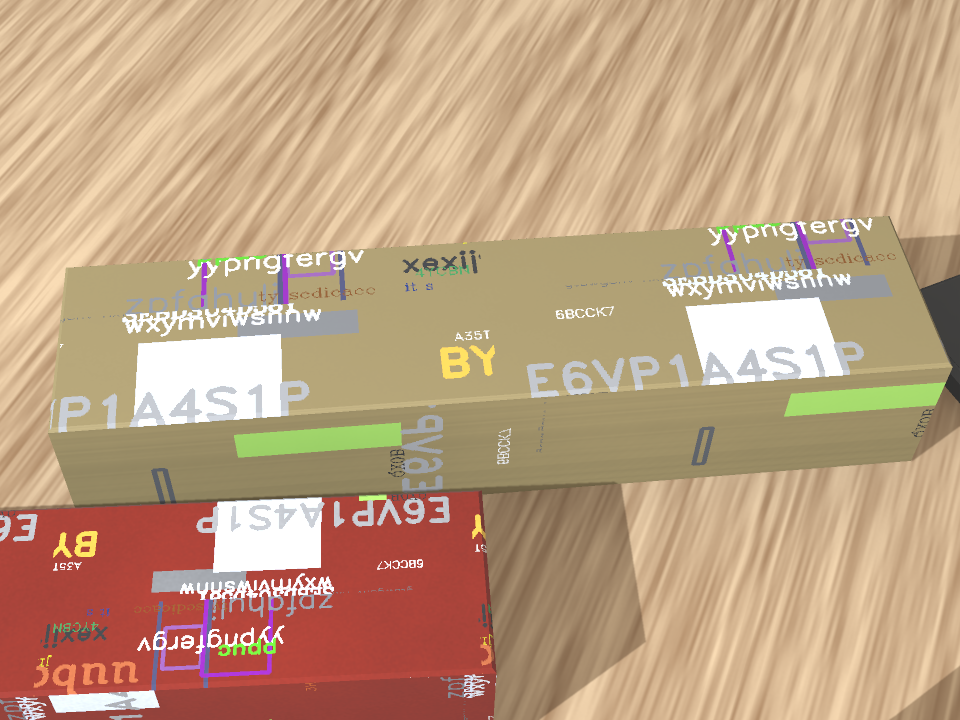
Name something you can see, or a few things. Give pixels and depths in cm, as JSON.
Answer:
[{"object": "box", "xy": [494, 365], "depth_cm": 30.7}]

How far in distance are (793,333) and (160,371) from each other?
0.461 feet

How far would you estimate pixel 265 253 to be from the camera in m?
0.378

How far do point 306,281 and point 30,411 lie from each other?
80 millimetres

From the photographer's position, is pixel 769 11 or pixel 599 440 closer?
pixel 599 440

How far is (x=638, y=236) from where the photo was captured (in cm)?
33.3

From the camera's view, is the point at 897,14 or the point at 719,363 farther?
the point at 897,14

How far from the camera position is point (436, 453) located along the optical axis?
31.4 centimetres

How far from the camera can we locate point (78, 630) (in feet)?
0.865

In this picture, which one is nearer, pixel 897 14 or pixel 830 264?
pixel 830 264

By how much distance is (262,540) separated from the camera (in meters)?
0.277

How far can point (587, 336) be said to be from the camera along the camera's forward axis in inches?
12.31

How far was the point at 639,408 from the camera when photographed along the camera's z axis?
30.9 centimetres

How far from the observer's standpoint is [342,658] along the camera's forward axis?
10.28 inches

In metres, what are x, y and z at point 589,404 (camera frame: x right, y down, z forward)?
(0.024, 0.010, 0.306)

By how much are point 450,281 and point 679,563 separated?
8.3 centimetres

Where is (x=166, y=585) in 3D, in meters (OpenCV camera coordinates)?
(-0.061, 0.044, 0.270)

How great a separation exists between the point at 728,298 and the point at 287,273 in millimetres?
102
